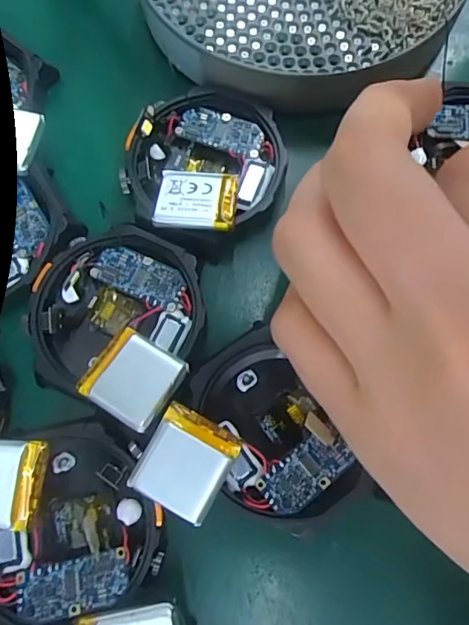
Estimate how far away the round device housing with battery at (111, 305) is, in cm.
13.2
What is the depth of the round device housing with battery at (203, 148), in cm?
14.3
